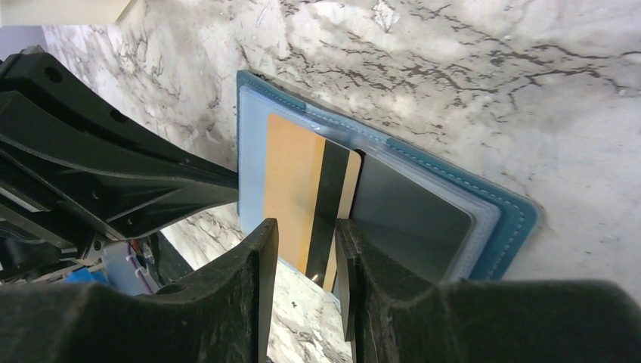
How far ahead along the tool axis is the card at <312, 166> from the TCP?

About 2.4 cm

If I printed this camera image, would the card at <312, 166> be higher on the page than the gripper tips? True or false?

True

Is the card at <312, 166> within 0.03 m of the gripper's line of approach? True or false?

True

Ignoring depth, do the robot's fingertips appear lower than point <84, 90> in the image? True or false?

True

